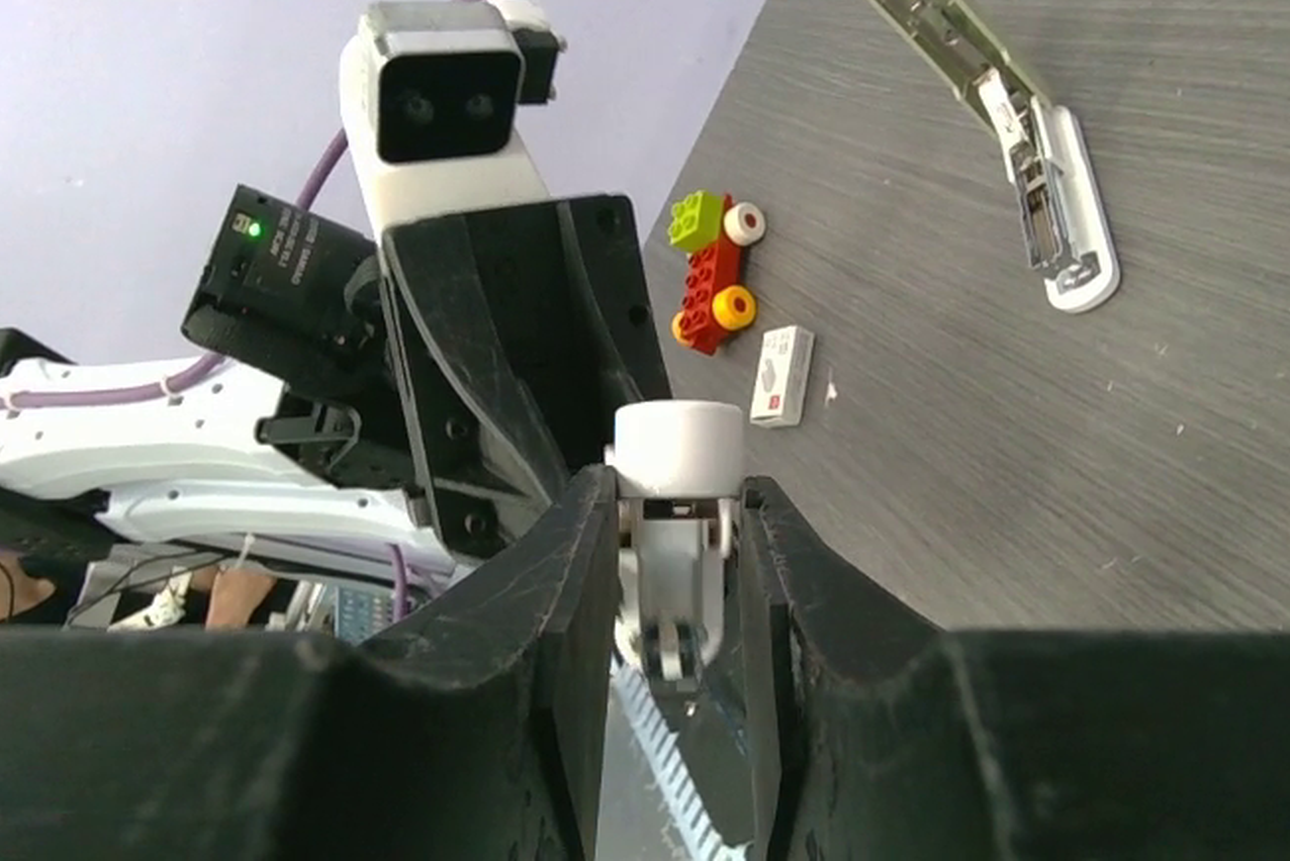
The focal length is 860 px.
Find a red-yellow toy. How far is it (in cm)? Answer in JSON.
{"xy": [719, 226], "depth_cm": 58.2}
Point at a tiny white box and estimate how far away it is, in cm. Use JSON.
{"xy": [788, 345], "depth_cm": 49.7}
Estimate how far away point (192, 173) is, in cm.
66.2
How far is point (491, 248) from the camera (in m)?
0.254
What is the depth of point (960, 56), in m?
0.376
